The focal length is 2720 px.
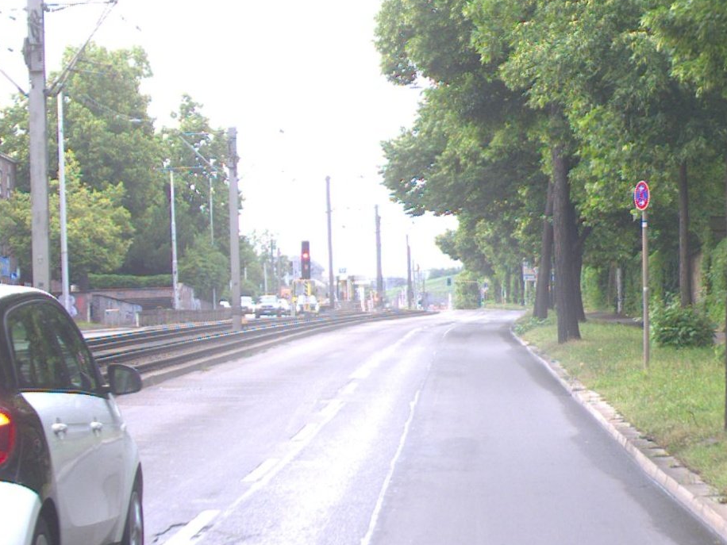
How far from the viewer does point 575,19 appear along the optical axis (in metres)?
45.2

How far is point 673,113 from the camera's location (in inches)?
1560

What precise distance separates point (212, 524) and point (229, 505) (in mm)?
1460

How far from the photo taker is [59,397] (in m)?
11.4

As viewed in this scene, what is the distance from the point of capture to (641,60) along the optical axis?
39.6 metres

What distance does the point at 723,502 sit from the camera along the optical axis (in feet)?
57.8

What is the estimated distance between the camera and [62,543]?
10962 mm

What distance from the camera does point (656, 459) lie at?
922 inches

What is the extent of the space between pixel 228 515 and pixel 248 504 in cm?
71

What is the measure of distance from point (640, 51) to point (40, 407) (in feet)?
93.4

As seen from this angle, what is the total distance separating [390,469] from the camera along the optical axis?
22371 millimetres

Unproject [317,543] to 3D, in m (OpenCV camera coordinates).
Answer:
(-0.27, 1.57, 15.89)

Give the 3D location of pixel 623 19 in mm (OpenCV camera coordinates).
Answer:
(3704, -3588, 38682)

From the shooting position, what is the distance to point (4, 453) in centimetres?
1017

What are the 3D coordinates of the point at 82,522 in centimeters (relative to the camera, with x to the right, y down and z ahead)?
(-117, 104, 1141)
